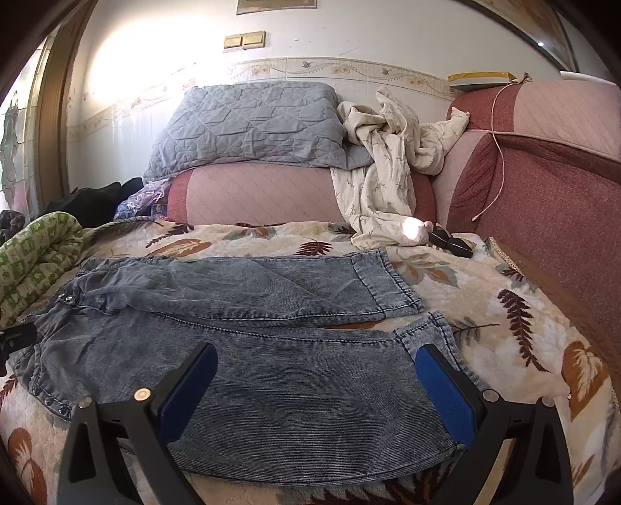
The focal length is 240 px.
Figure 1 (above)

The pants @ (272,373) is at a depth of twenty-one centimetres.
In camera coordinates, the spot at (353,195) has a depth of fifty-seven centimetres.
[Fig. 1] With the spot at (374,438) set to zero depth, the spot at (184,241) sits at thirty-seven centimetres.
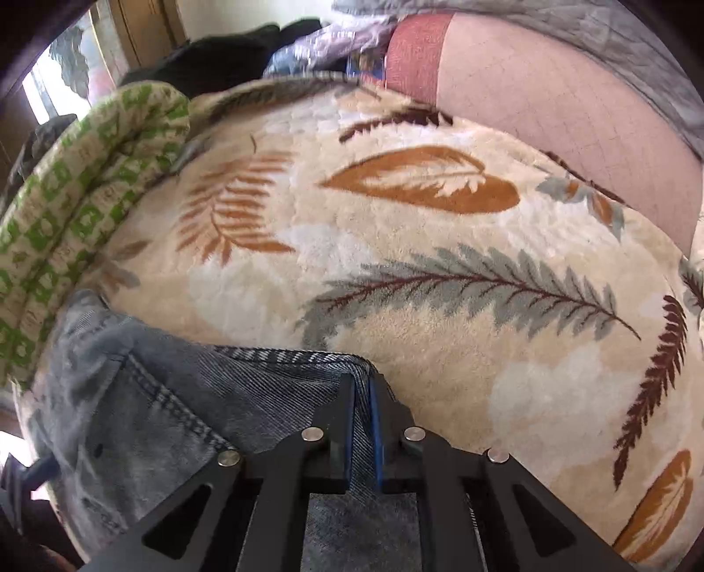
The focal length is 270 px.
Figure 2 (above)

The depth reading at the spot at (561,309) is fifteen centimetres.
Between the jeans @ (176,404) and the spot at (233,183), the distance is twenty-two centimetres.
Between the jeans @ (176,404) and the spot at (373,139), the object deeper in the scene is the spot at (373,139).
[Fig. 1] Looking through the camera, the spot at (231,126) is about fifty-two centimetres away.
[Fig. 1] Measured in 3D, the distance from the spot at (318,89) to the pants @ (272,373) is seventy-seven centimetres.
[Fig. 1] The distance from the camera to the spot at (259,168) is fifty-nine centimetres.
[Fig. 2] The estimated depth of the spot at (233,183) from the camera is twenty-three centimetres.
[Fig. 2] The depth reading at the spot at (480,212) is nineteen centimetres.
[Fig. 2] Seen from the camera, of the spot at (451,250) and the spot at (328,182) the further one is the spot at (328,182).
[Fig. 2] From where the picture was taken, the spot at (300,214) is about twenty centimetres away.
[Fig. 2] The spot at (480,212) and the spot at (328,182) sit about thirteen centimetres from each other.
